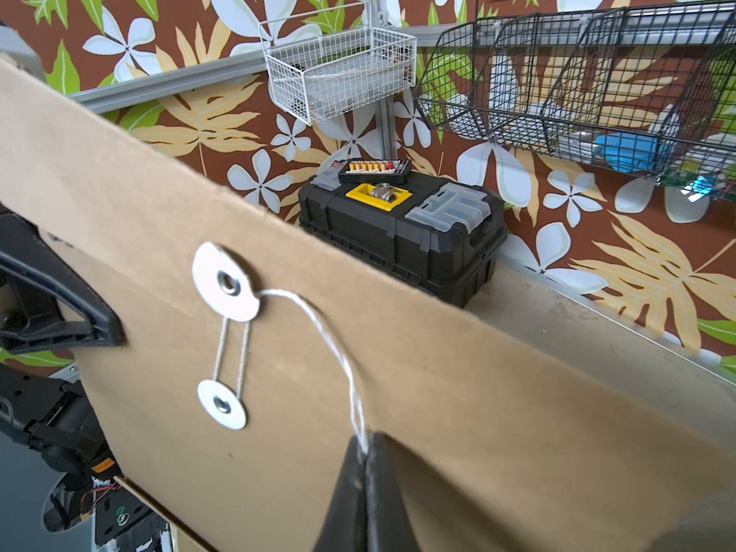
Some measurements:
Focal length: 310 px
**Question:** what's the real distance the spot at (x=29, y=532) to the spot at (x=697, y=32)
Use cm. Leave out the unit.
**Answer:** 98.8

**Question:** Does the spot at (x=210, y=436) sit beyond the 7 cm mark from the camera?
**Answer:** yes

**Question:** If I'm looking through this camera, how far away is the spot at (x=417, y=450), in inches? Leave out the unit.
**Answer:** 3.4

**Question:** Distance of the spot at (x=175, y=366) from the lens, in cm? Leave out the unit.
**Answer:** 12.7

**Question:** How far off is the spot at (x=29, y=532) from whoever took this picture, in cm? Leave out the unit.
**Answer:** 41.4

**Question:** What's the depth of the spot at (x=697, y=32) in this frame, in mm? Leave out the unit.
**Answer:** 331

